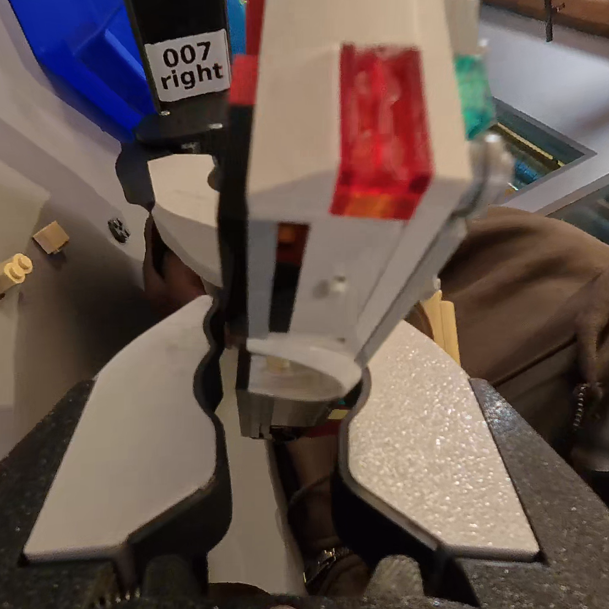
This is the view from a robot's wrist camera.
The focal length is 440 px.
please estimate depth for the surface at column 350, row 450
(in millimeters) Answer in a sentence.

The camera is separated from the surface at column 350, row 450 by 76 mm.

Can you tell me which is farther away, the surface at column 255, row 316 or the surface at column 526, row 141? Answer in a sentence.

Between the surface at column 255, row 316 and the surface at column 526, row 141, the greater distance from the camera belongs to the surface at column 526, row 141.

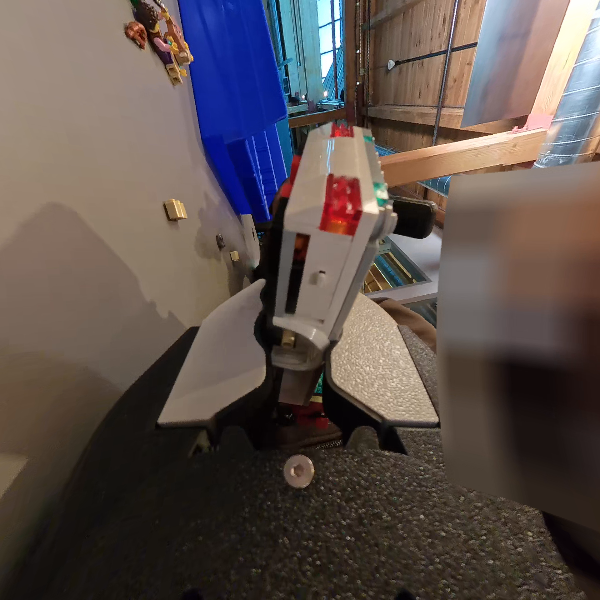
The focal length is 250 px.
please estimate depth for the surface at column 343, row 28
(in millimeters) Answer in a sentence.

The camera is separated from the surface at column 343, row 28 by 4684 mm.

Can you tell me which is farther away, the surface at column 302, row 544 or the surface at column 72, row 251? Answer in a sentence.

Between the surface at column 302, row 544 and the surface at column 72, row 251, the greater distance from the camera belongs to the surface at column 72, row 251.

